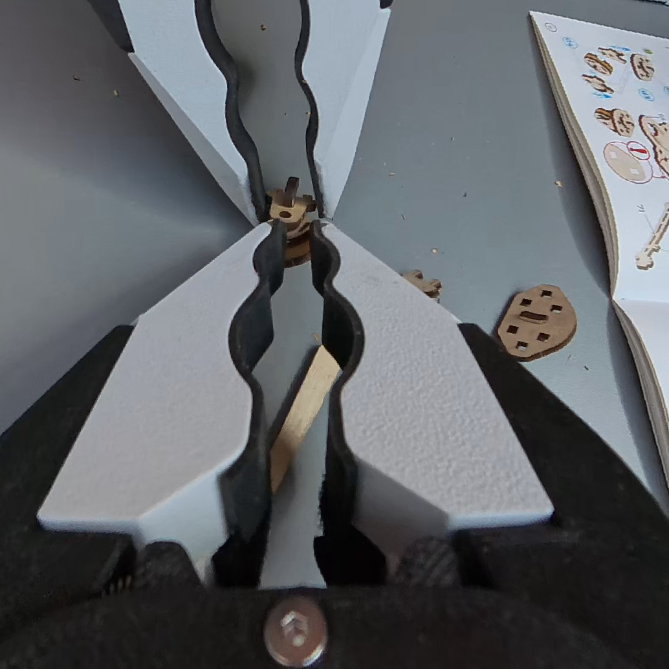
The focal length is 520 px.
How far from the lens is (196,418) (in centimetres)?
7.8

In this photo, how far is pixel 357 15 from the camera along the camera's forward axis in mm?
123

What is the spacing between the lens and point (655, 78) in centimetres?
25.2

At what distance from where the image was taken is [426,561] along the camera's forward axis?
0.063 m

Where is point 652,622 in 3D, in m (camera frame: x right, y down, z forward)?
(0.033, 0.029, 0.061)

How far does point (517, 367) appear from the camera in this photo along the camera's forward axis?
90mm

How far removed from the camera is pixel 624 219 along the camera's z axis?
0.205 m

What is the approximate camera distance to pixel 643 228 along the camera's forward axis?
8.16 inches

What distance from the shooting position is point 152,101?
0.174 m

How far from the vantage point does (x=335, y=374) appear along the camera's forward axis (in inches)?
6.39
